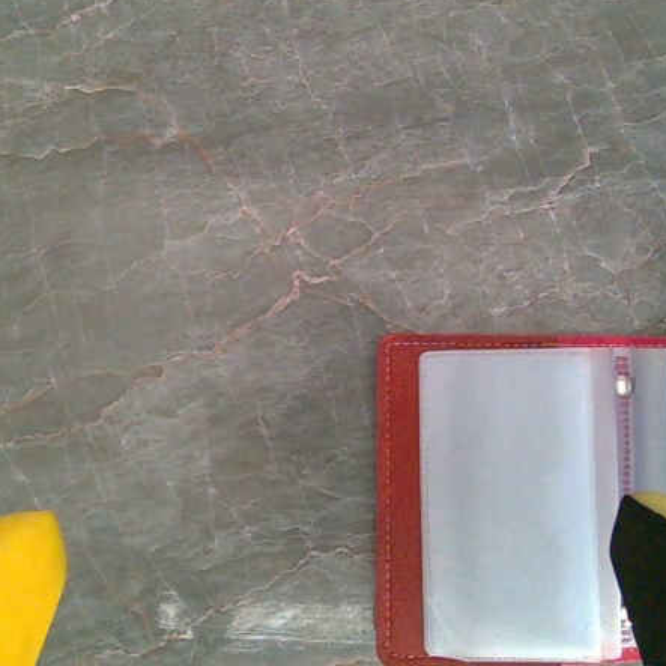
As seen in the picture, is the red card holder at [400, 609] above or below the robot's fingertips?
Below
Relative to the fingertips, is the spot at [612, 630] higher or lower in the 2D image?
Lower
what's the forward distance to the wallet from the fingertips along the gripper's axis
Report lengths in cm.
8.7 centimeters
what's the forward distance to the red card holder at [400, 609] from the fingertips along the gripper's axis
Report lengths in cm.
6.1 centimeters
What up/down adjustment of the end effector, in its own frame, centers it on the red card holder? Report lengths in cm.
Down by 10.0 centimeters
